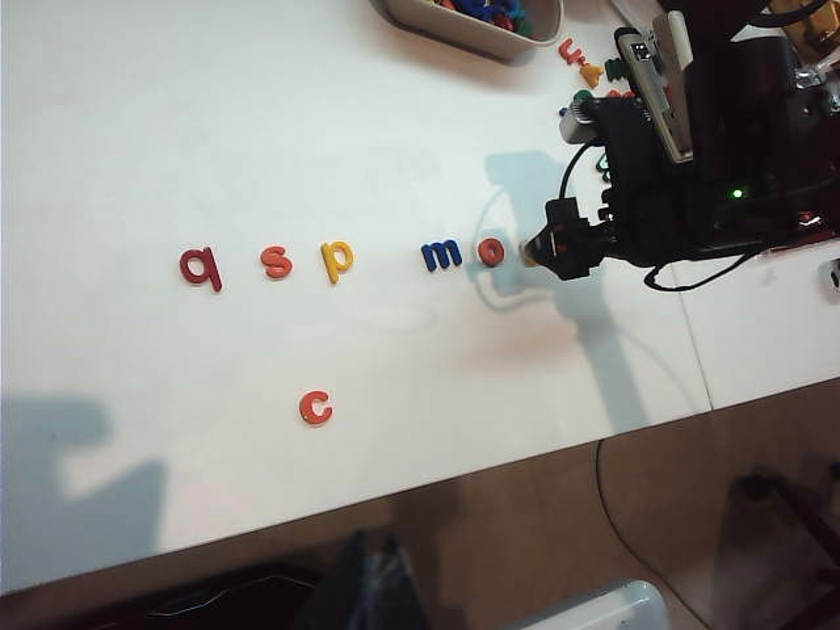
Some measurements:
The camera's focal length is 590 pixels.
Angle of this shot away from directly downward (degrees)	29
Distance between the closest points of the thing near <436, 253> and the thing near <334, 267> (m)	0.062
